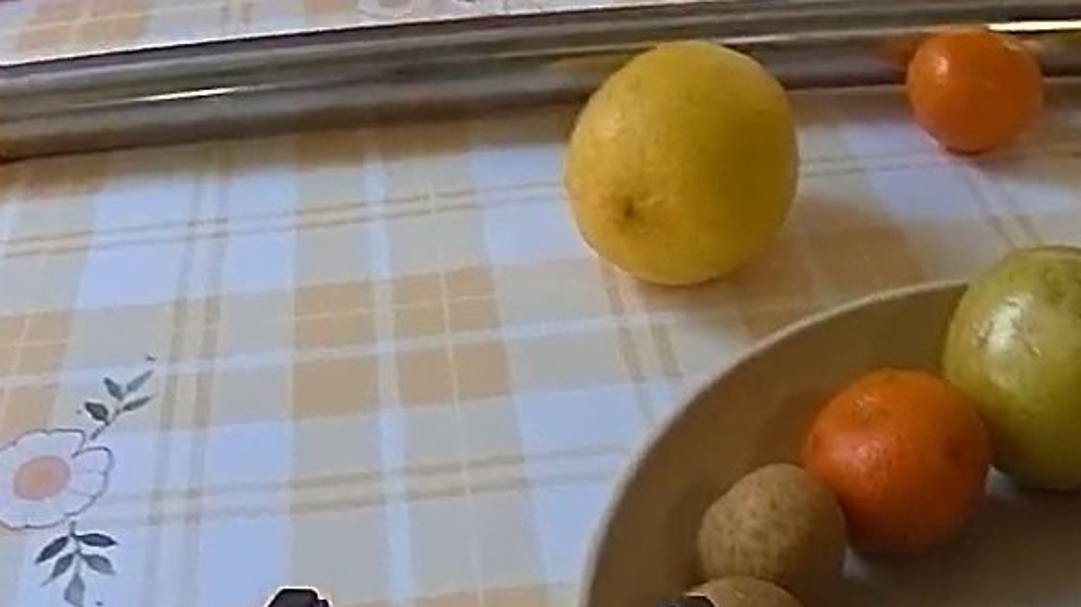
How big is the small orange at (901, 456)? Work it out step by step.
Actual size ≈ 3.3 cm
Edges: (856, 381), (948, 535)
Size in pixels = sqrt((948 - 856)^2 + (535 - 381)^2) = 179 px
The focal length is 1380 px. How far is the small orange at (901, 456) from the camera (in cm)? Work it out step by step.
Depth = focal length * actual size / size in pixels = 1380 * 3.3 / 179 = 25.4 cm
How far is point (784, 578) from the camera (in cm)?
22.6
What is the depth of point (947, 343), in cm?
25.9
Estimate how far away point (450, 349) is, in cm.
31.9
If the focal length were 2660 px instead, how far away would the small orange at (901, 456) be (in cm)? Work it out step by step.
Depth = focal length * actual size / size in pixels = 2660 * 3.3 / 179 = 49.0 cm
